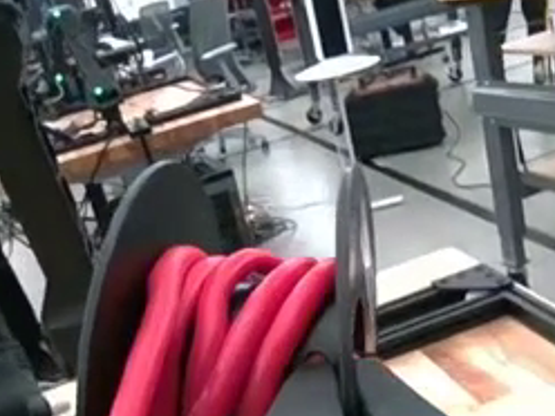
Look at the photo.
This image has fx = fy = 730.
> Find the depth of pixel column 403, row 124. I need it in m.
Approx. 4.20 m
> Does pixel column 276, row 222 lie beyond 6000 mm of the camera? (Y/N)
N
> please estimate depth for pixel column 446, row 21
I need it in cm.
Approx. 553 cm
